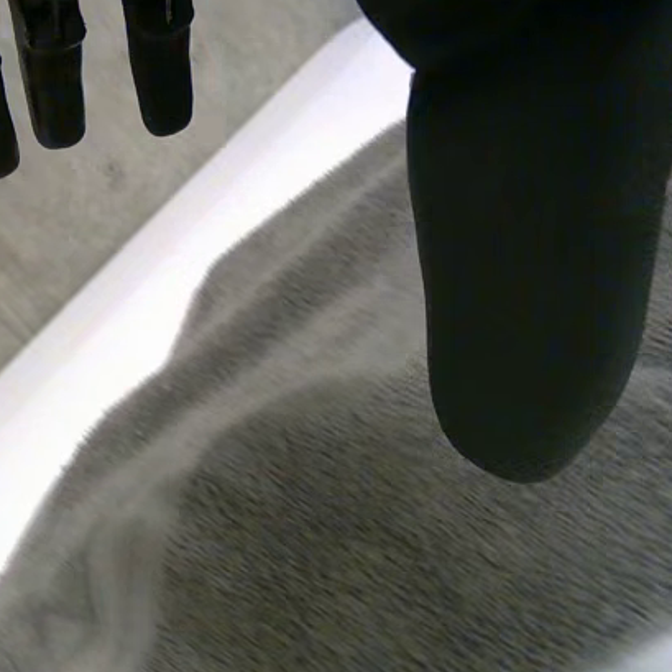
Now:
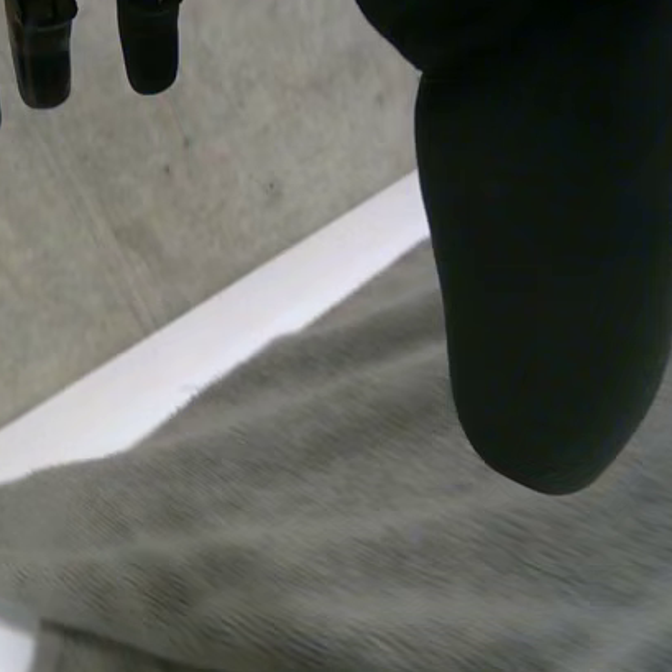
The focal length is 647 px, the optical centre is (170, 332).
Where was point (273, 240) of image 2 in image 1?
[127, 220]
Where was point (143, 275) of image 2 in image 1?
[5, 285]
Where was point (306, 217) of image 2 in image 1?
[154, 190]
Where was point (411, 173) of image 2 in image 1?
[245, 124]
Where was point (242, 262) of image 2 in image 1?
[102, 248]
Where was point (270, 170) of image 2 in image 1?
[106, 152]
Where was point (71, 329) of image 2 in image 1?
out of view
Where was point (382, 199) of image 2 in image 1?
[221, 155]
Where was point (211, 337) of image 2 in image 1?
[81, 329]
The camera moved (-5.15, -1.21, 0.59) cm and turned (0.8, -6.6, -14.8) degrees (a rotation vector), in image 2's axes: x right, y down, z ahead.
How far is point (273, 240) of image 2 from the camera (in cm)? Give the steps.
Same point in image 1: (127, 220)
Lens distortion: small
With the camera's turn undone = (127, 220) rotated by (-0.8, 6.6, 14.8) degrees = (230, 231)
Disparity in x = 230 - 273 = -43 px
Pixels from centre = 230 - 170 = 60 px
Depth = (focal length * move right - pixels from centre * move ahead) / disparity = (647 * (-5.15) - 60 * 0.59) / (-43) = (-3332.05 - 35.4) / (-43) = -3367.45 / (-43) = 78.3 cm
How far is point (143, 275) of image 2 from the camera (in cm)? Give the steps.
Same point in image 1: (5, 285)
Lens distortion: small
With the camera's turn undone = (5, 285) rotated by (-0.8, 6.6, 14.8) degrees = (98, 265)
Disparity in x = 98 - 143 = -45 px
Pixels from centre = 98 - 170 = -72 px
Depth = (focal length * move right - pixels from centre * move ahead) / disparity = (647 * (-5.15) - (-72) * 0.59) / (-45) = (-3332.05 - (-42.48)) / (-45) = -3289.57 / (-45) = 73.1 cm
